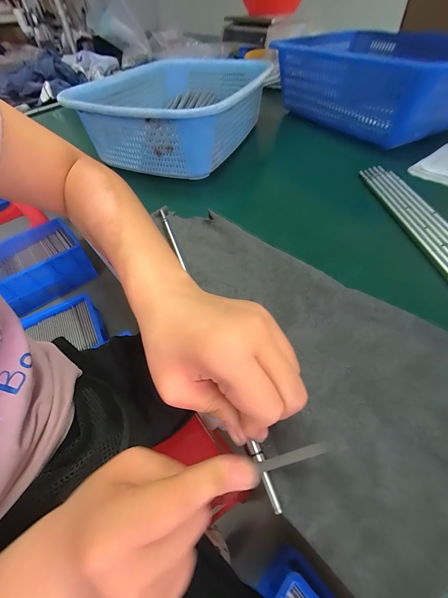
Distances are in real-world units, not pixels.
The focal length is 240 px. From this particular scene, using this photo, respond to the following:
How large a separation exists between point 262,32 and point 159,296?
838 mm

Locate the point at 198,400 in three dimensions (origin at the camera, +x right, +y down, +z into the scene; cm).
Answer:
(-1.5, 5.9, 13.9)

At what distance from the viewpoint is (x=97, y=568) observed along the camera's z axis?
0.346 feet

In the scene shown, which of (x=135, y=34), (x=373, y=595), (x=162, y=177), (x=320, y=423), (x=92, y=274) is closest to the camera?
(x=373, y=595)

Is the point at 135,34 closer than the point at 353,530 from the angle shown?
No

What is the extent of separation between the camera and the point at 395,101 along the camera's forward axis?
0.365 meters

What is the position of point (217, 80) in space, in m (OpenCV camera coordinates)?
(-0.012, -0.424, 0.465)

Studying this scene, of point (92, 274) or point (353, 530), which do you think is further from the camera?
point (92, 274)

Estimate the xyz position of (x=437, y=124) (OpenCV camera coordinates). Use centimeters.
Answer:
(35.6, -29.0, 39.9)

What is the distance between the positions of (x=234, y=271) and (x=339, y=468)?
0.541 feet

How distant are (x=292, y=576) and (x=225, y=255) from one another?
0.624 metres

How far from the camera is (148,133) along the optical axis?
30.0 cm

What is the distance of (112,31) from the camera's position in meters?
0.739

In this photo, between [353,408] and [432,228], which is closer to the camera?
[353,408]

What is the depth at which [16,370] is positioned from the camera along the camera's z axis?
8.70 inches

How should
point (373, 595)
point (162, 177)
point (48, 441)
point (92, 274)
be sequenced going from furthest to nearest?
point (92, 274), point (162, 177), point (48, 441), point (373, 595)

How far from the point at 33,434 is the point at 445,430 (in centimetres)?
32.1

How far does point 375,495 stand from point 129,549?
0.405ft

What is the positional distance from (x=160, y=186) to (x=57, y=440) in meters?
0.345

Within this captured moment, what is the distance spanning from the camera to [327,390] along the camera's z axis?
0.521ft

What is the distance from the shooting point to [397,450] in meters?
0.137

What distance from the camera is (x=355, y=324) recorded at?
18.5cm

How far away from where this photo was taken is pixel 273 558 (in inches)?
22.08
